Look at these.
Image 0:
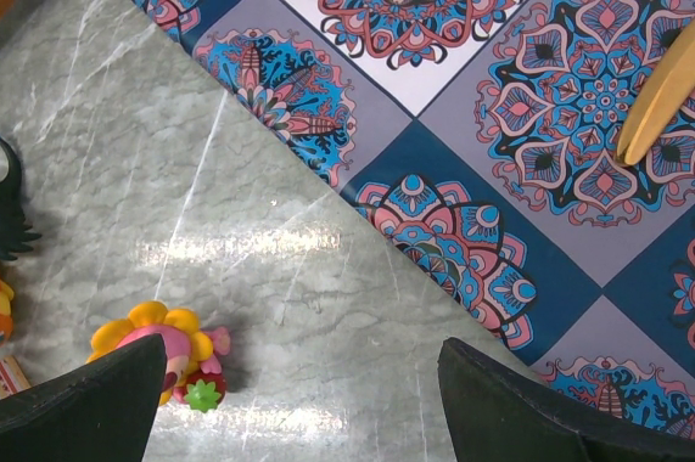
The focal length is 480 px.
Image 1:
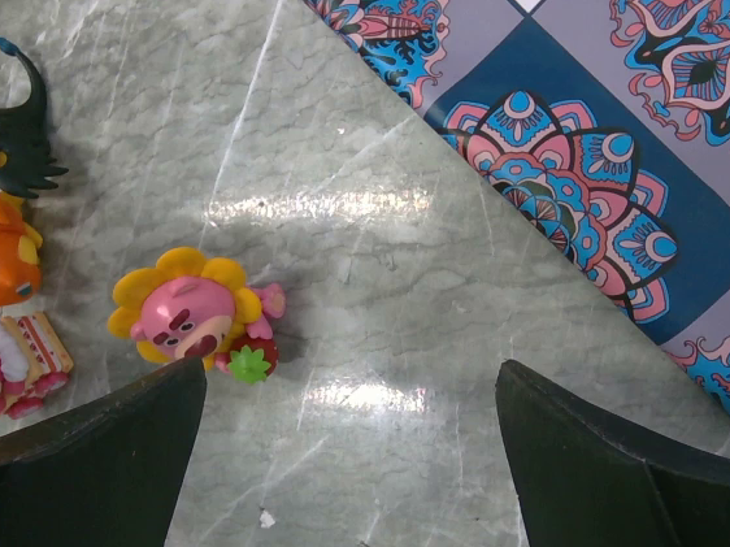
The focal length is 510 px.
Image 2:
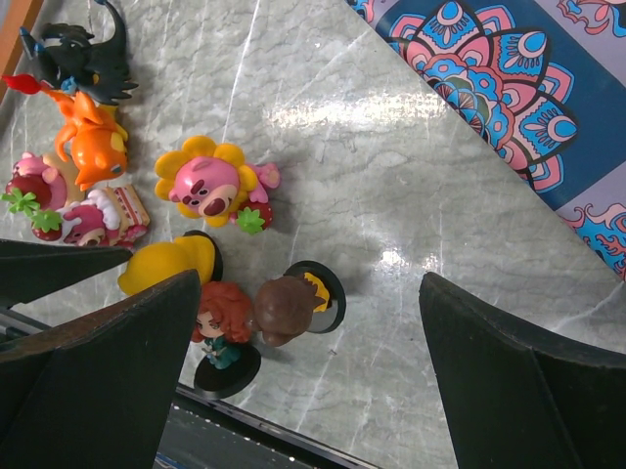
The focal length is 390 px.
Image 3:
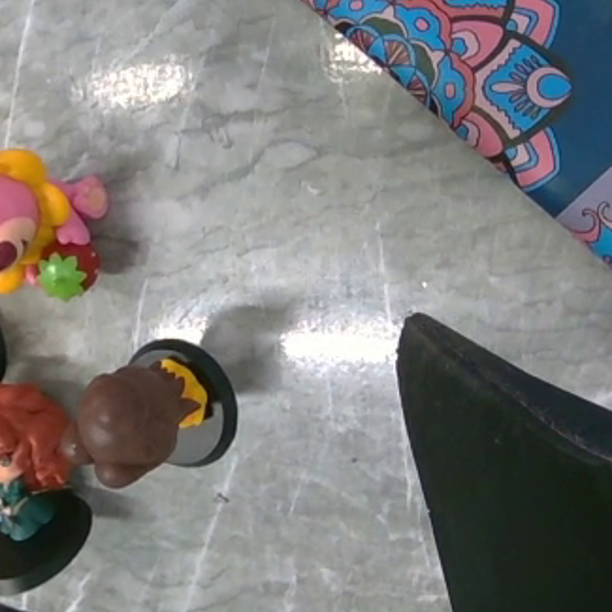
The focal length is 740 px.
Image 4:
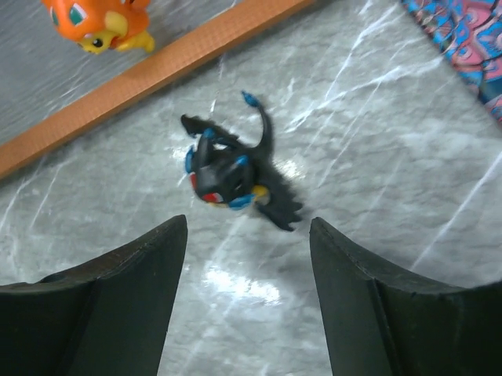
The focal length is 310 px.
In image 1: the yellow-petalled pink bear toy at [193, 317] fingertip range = 72 millimetres
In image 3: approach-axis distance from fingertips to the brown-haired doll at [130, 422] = 11 millimetres
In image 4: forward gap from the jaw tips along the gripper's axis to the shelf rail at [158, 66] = 115 millimetres
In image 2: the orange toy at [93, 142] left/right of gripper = left
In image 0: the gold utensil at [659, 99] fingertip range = 188 millimetres
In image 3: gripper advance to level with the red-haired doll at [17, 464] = 26 millimetres
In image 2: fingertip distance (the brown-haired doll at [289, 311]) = 41 millimetres
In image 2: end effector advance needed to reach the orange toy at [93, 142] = 146 millimetres
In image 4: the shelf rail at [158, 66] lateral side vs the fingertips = left
